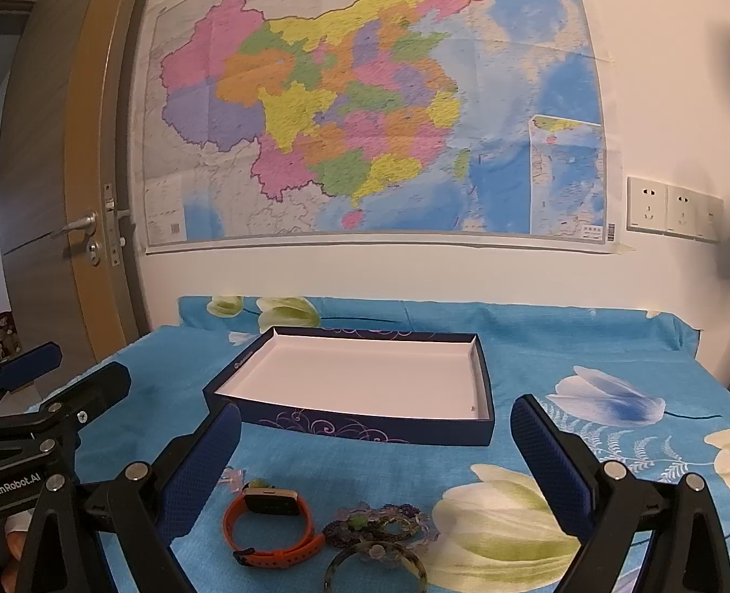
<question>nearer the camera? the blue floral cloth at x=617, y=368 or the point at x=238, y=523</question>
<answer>The point at x=238, y=523.</answer>
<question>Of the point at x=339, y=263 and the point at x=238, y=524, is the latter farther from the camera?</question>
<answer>No.</answer>
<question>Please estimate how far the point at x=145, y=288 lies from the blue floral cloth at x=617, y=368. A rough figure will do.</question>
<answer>About 941 millimetres.</answer>
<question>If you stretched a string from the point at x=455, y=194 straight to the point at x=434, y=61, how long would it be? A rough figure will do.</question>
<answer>About 218 millimetres.</answer>
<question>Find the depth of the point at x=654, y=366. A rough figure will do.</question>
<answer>About 333 millimetres.</answer>
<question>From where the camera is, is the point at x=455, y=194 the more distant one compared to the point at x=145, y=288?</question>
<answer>No.</answer>
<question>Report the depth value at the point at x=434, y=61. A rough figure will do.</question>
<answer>About 410 millimetres.</answer>
